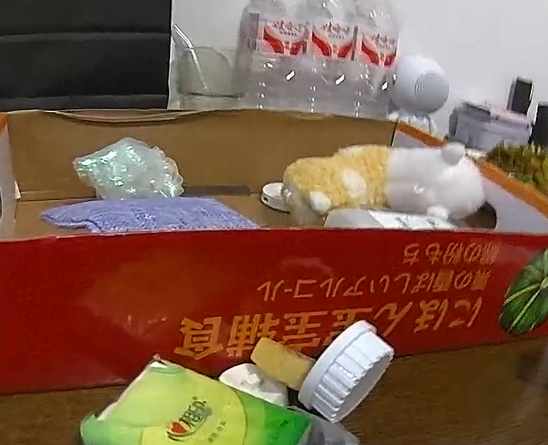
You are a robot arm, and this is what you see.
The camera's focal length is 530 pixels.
**Now find how far the point at (327, 369) is from the shiny bag seen at (129, 169).
[A] 0.441 m [B] 0.205 m**
[B]

**closer one? the shiny bag seen at (129, 169) / the point at (314, 291)
[A] the point at (314, 291) [B] the shiny bag seen at (129, 169)**
[A]

**The plush toy seen at (385, 180) vs the white-capped jar seen at (346, 372): is the first one farther from the camera?
[A] Yes [B] No**
[A]

**Estimate the camera's range to the yellow block seen at (278, 357).
[A] 0.105 m [B] 0.410 m [C] 0.207 m**
[C]

**How far apart, point to point, are the point at (138, 20) and the red cardboard box seen at (72, 301)?
[A] 0.371 m [B] 0.256 m [C] 0.177 m**
[A]

